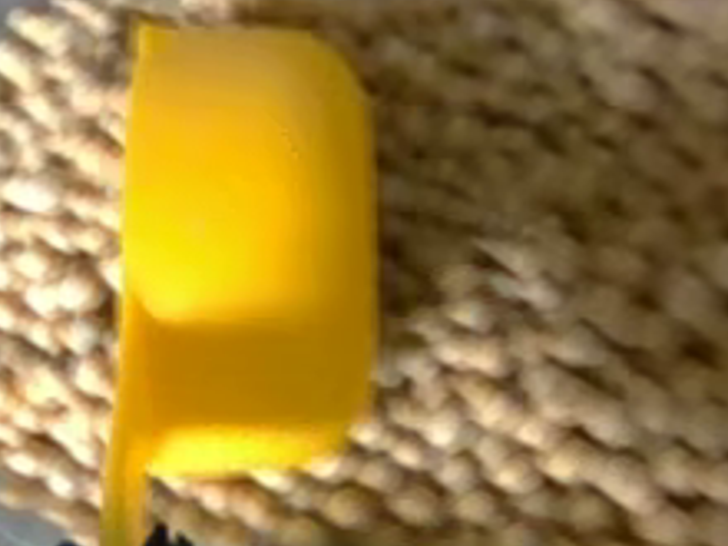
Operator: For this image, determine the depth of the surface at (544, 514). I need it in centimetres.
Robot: 15.9 cm
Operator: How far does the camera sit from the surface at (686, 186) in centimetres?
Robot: 16.5 cm
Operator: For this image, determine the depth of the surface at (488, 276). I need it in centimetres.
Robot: 16.3 cm
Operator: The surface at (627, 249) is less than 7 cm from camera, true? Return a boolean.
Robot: False
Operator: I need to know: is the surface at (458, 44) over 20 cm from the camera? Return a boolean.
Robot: False
